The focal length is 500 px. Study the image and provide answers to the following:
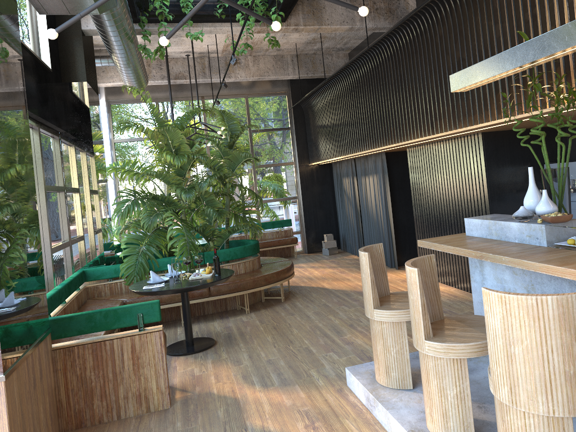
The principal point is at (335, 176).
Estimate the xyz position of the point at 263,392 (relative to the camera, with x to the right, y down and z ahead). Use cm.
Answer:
(-58, 175, 404)

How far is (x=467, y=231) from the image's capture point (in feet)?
14.3

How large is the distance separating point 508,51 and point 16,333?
3.72 meters

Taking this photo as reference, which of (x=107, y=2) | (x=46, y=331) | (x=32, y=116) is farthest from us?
(x=32, y=116)

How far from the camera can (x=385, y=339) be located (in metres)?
3.53

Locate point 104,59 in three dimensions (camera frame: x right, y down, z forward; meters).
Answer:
(-4.08, -2.06, 8.81)

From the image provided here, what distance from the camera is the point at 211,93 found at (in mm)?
11108

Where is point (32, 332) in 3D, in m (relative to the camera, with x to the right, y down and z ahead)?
(-2.01, 1.04, 3.32)

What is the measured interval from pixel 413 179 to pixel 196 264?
344 centimetres

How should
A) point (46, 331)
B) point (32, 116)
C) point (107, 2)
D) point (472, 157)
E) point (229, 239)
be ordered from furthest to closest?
point (229, 239) → point (472, 157) → point (32, 116) → point (107, 2) → point (46, 331)

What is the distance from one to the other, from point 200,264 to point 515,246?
455 centimetres

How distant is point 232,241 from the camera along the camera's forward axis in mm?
8031

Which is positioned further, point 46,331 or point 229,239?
point 229,239

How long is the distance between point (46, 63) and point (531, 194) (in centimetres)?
552

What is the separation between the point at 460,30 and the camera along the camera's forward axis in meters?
5.24

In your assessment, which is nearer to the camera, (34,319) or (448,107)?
(34,319)

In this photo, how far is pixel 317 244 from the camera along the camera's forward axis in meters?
11.6

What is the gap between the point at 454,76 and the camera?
4.30 m

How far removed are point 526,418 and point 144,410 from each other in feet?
9.94

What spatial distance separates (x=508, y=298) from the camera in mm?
2057

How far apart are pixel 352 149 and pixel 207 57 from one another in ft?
12.7

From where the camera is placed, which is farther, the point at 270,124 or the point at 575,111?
the point at 270,124

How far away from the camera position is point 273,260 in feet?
26.1
